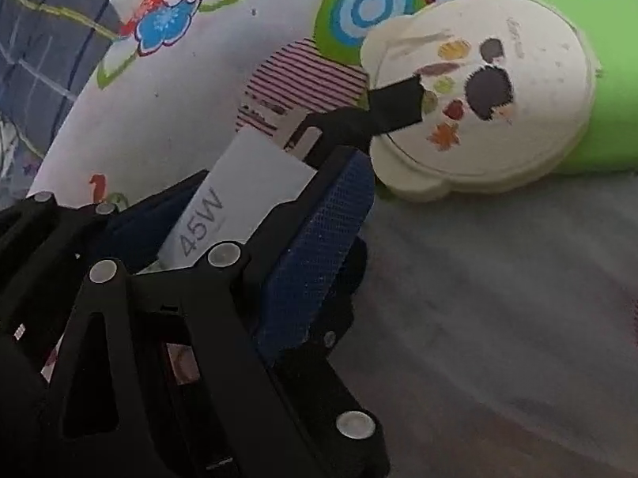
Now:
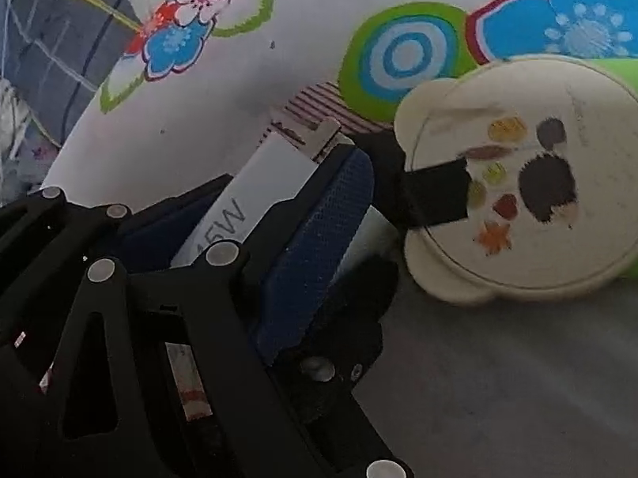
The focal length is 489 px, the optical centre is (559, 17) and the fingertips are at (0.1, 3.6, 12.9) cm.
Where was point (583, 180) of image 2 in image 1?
[519, 84]
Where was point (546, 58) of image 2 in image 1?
out of view
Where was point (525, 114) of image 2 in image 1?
[469, 36]
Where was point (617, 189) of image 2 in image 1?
[549, 90]
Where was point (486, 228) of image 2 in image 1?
[438, 129]
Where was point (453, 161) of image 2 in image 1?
[409, 78]
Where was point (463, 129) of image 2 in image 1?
[418, 53]
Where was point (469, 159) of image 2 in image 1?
[422, 75]
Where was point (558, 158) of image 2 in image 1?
[497, 68]
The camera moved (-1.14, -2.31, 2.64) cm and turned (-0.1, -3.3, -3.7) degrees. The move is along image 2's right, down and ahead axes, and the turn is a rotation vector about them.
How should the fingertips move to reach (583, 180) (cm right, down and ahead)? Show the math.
Same point in image 1: (519, 84)
Lens distortion: small
With the camera's turn undone = (519, 84) rotated by (0.1, 3.3, 3.7) degrees = (543, 81)
Parallax in y = 81 - 180 = -99 px
Pixels from centre = 81 - 17 = 64 px
Depth = (focal length * move down - pixels from centre * move ahead) / parallax = (489 * (-2.31) - 64 * 2.64) / (-99) = (-1129.59 - 168.96) / (-99) = -1298.55 / (-99) = 13.1 cm
Right of the camera = (x - centre x) * depth / focal length = (583 - 559) * 13.1 / 489 = 0.6 cm
Down from the camera = (y - centre y) * depth / focal length = (180 - 17) * 13.1 / 489 = 4.4 cm
Offset = (right, down, depth) - fingertips = (0.6, 4.4, 13.1) - (0.1, 3.6, 12.9) = (0.5, 0.8, 0.2) cm
Between the fingers? yes
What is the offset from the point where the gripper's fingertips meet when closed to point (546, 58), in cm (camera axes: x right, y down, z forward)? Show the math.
Same point in image 1: out of view, so can't triangulate
Depth ≈ 15.0 cm
Right of the camera = (x - centre x) * depth / focal length = (546 - 559) * 15.0 / 489 = -0.4 cm
Down from the camera = (y - centre y) * depth / focal length = (58 - 17) * 15.0 / 489 = 1.3 cm
Offset = (right, down, depth) - fingertips = (-0.4, 1.3, 15.0) - (0.1, 3.6, 12.9) = (-0.5, -2.3, 2.1) cm
Between the fingers? no
